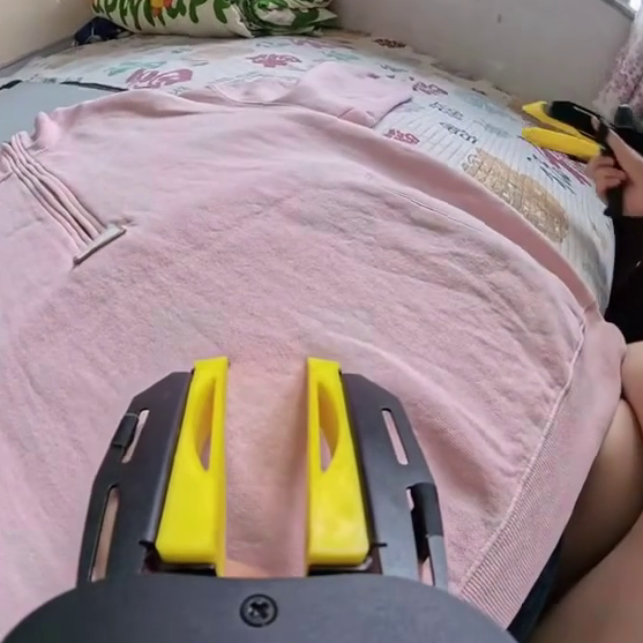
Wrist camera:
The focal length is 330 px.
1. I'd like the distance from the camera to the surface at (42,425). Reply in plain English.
Around 109 mm.
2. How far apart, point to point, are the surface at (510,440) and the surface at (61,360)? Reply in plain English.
~217 mm
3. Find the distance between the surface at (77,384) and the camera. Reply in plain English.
Depth: 122 mm.
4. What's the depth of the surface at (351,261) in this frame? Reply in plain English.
Looks like 168 mm.
